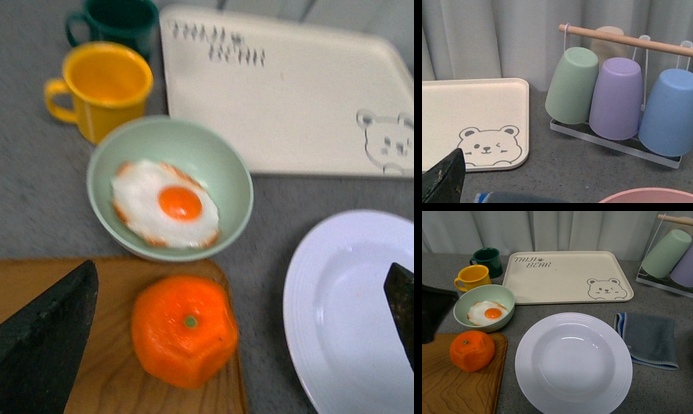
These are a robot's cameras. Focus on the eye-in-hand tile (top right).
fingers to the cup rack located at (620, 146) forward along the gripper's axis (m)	0.315
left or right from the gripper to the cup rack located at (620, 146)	right
